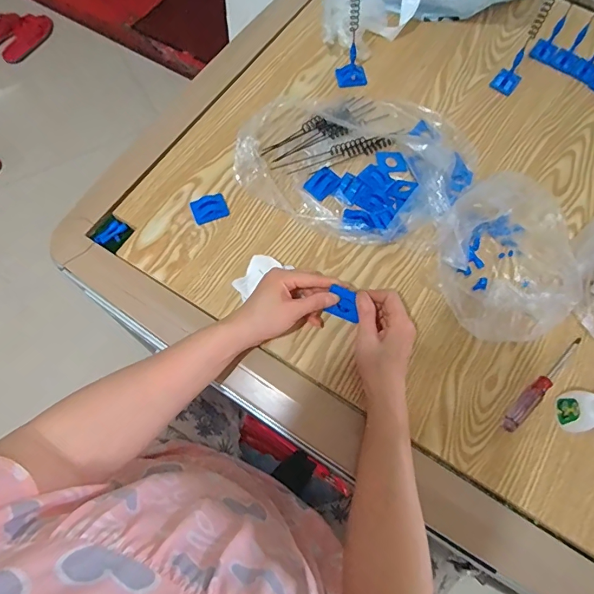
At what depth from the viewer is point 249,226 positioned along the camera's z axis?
55.8 centimetres

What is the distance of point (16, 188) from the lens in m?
1.475

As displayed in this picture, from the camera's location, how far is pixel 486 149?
2.038ft

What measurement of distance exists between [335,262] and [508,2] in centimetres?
59.2

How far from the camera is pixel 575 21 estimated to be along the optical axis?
728 mm

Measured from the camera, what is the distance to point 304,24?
0.708 meters

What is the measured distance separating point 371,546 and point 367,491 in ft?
0.152

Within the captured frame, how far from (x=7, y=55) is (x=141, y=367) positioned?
193.1 cm

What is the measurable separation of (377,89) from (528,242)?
0.318 m

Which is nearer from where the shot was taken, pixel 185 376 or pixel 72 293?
pixel 185 376

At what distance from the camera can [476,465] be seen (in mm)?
466

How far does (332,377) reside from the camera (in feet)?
1.624

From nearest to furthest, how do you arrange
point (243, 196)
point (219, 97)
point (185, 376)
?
point (185, 376) → point (243, 196) → point (219, 97)

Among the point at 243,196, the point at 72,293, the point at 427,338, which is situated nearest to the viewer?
the point at 427,338

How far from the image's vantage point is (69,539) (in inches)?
11.37

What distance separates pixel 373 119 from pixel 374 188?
4.76 inches

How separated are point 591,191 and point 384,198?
29.5 cm

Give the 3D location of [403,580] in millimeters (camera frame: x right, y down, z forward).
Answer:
(92, 244, 373)

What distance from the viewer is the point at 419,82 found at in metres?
0.668

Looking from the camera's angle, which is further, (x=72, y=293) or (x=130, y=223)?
(x=72, y=293)

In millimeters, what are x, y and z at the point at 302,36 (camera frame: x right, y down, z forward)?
(9, -422, 697)

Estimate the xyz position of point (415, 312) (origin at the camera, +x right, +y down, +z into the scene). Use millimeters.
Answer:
(144, 18, 526)
